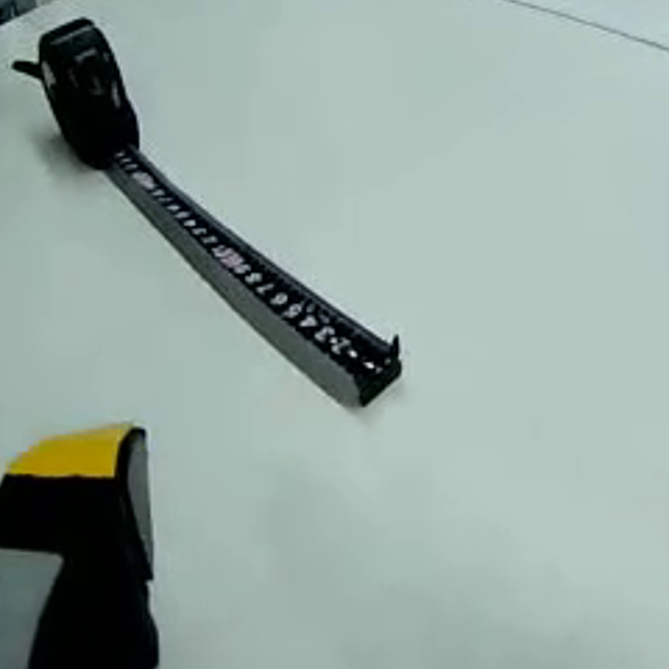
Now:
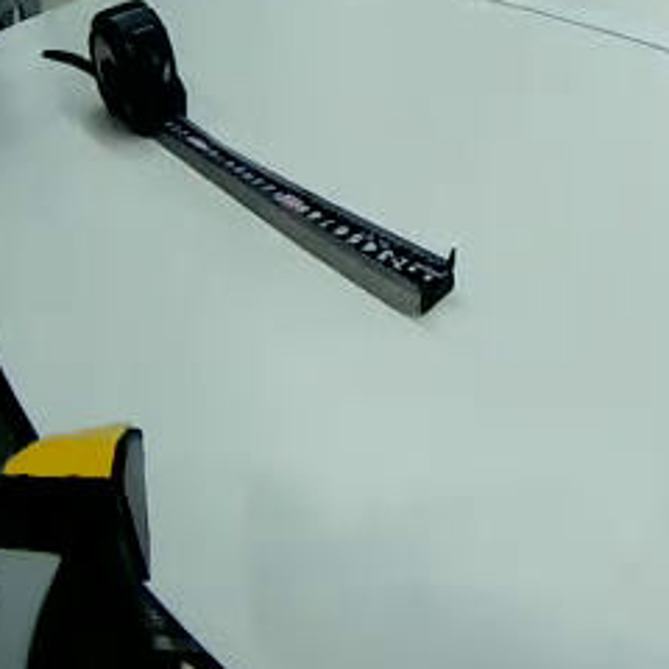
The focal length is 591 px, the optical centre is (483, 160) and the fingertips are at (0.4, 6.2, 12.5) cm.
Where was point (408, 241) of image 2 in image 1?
[349, 318]
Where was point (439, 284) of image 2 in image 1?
[380, 375]
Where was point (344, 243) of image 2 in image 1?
[280, 317]
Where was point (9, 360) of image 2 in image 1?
out of view
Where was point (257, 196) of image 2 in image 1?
[199, 249]
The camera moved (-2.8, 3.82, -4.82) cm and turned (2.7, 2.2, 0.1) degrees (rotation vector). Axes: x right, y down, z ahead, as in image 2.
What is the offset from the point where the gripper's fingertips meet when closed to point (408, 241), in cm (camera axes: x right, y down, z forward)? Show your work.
Match in image 1: (349, 318)
Lens distortion: small
Without the rotation = (349, 318) rotated by (-2.7, -2.2, -0.1) degrees = (323, 350)
Disparity in y = 350 - 241 = 109 px
Pixels from centre = 350 - 160 = 190 px
Depth = (focal length * move down - pixels from centre * move ahead) / disparity = (591 * 3.82 - 190 * (-4.82)) / 109 = (2257.62 - (-915.8)) / 109 = 3173.42 / 109 = 29.1 cm
Right of the camera = (x - centre x) * depth / focal length = (408 - 483) * 29.1 / 591 = -3.7 cm
Down from the camera = (y - centre y) * depth / focal length = (241 - 160) * 29.1 / 591 = 4.0 cm
From the fingertips = (right, down, depth) - fingertips = (-3.7, 4.0, 29.1) - (0.4, 6.2, 12.5) = (-4.1, -2.2, 16.6) cm
Would closing now pinch that exact spot? no
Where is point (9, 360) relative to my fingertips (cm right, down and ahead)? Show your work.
Match in image 1: out of view, so can't triangulate
Depth by eye ≈ 20.0 cm
Right of the camera ≈ -22.4 cm
Down from the camera ≈ 9.5 cm
From the fingertips = (right, down, depth) - fingertips = (-22.4, 9.5, 20.0) - (0.4, 6.2, 12.5) = (-22.8, 3.3, 7.5) cm
Would closing now pinch that exact spot? no
